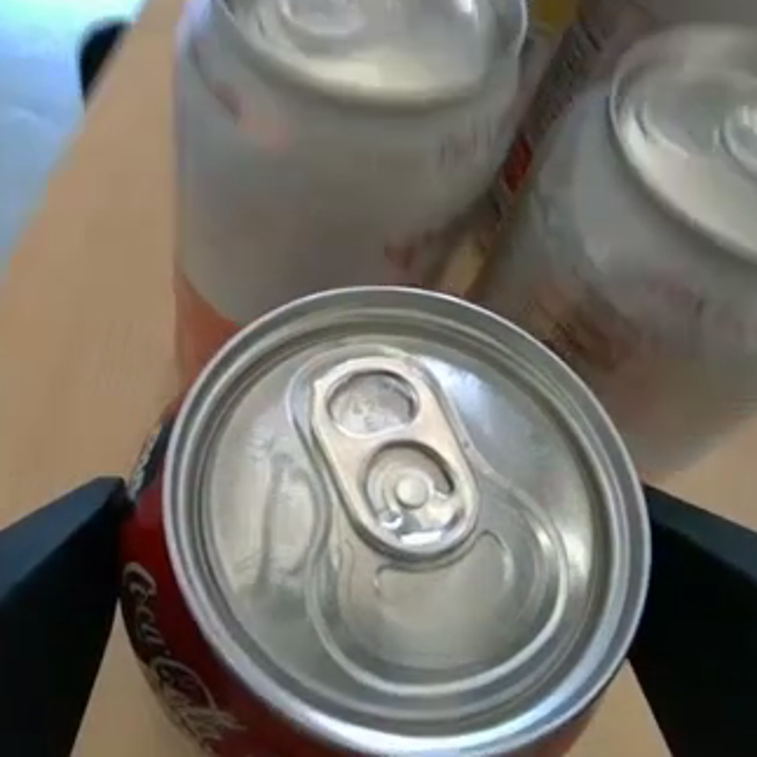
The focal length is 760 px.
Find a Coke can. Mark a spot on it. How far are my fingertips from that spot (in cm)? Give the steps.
Where the fingertips would meet: at (349, 509), depth ~ 11.0 cm
Coke can: at (348, 48), depth ~ 12.1 cm
Forward = object depth - fingertip depth = 12.1 - 11.0 = 1.1 cm
Right of the fingertips ~ 0.1 cm
Down from the fingertips ~ -7.2 cm
Distance = sqrt(forward**2 + right**2 + down**2) = sqrt(1.1**2 + 0.1**2 + (-7.2)**2) = 7.3 cm
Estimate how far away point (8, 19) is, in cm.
160.4
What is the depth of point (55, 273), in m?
0.272
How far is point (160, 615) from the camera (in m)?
0.087
